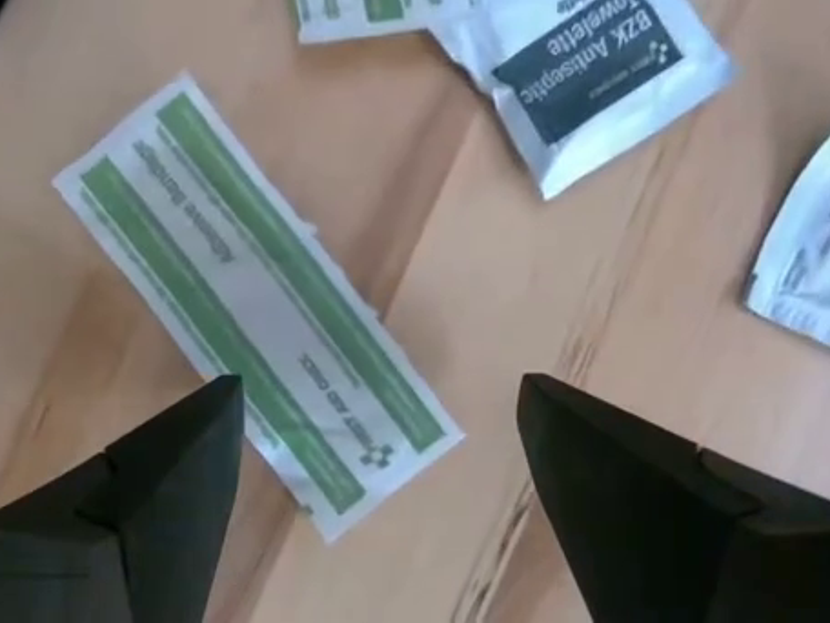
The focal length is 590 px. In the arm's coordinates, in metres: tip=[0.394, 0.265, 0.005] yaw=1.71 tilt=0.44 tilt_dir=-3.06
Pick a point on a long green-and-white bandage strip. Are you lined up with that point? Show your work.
Long green-and-white bandage strip: at (255, 348)
Where the gripper would land: (385, 390)
Error right in the image ≈ -0.025 m
Error up in the image ≈ 0.009 m
Image right, in the arm's axes = (cos(yaw), sin(yaw)) = (cos(1.71), sin(1.71)) = (-0.139, 0.990)
Image up, in the arm's axes = (-sin(yaw), cos(yaw)) = (-0.990, -0.139)
Move = error right * image right + error up * image up = -0.025 * (-0.139, 0.990) + 0.009 * (-0.990, -0.139) = (-0.005, -0.026) m
New position = tip + move = (0.394, 0.265) + (-0.005, -0.026) = (0.389, 0.239) m
Distance to move = sqrt((-0.005)^2 + (-0.026)^2) = 0.026 m
Lined up (within 0.02 m)? 0.026 >= 0.02, so no
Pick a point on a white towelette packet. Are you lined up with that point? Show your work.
White towelette packet: at (607, 59)
Where the gripper would land: (385, 390)
Error right in the image ≈ 0.046 m
Error up in the image ≈ 0.067 m
Image right, in the arm's axes = (cos(yaw), sin(yaw)) = (cos(1.71), sin(1.71)) = (-0.139, 0.990)
Image up, in the arm's axes = (-sin(yaw), cos(yaw)) = (-0.990, -0.139)
Move = error right * image right + error up * image up = 0.046 * (-0.139, 0.990) + 0.067 * (-0.990, -0.139) = (-0.073, 0.036) m
New position = tip + move = (0.394, 0.265) + (-0.073, 0.036) = (0.321, 0.301) m
Distance to move = sqrt((-0.073)^2 + 0.036^2) = 0.081 m
Lined up (within 0.02 m)? 0.081 >= 0.02, so no
